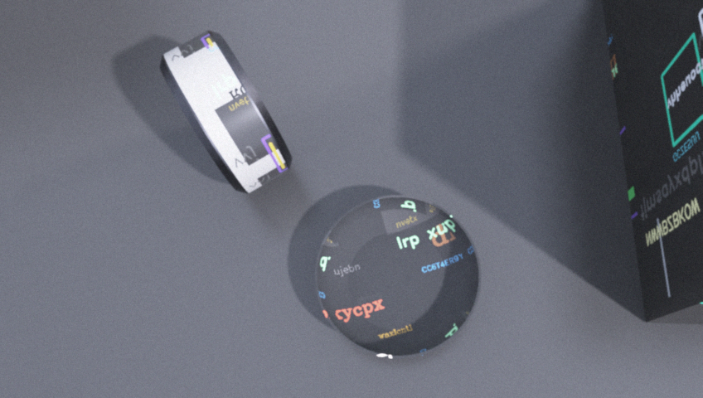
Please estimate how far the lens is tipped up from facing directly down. 21°
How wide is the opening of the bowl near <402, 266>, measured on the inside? 8.2 cm
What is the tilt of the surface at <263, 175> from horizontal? 87°
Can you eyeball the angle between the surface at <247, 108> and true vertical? 53°
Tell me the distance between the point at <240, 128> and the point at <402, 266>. 11.3 cm
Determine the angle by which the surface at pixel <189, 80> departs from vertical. 88°
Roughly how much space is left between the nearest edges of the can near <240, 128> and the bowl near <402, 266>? 3.9 cm
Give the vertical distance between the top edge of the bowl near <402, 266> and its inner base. 1.7 cm
